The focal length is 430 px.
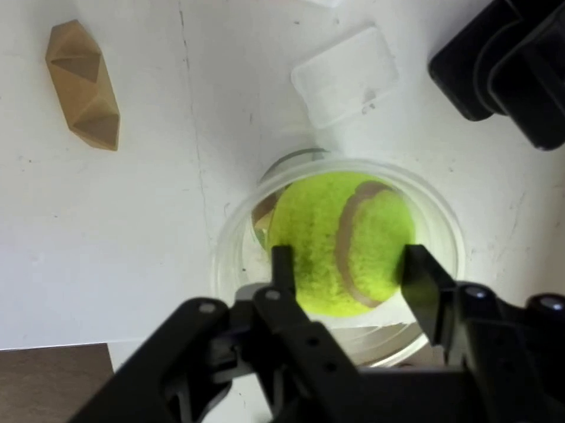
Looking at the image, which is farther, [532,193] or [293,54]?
[532,193]

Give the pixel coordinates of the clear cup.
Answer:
(445, 227)

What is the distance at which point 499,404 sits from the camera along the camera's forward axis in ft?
0.25

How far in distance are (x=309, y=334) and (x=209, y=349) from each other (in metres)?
0.03

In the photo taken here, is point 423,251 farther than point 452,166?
No

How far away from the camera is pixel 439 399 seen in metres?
0.09

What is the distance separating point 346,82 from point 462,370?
0.18m

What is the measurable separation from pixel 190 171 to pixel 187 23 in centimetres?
8.0

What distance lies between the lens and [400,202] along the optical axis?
17.6 centimetres

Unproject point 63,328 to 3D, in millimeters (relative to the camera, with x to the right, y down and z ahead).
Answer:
(-149, 80, 292)

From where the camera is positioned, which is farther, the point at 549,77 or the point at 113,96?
the point at 113,96

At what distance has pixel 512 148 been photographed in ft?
0.86

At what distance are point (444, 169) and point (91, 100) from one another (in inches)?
7.90

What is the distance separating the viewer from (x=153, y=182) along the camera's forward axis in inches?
10.04

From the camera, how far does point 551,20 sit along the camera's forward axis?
0.17 m

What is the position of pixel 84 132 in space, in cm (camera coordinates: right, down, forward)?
(-10.2, -4.1, 22.2)

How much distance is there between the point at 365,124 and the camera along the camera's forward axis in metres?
0.25

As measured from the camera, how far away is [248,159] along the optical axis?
0.25 m
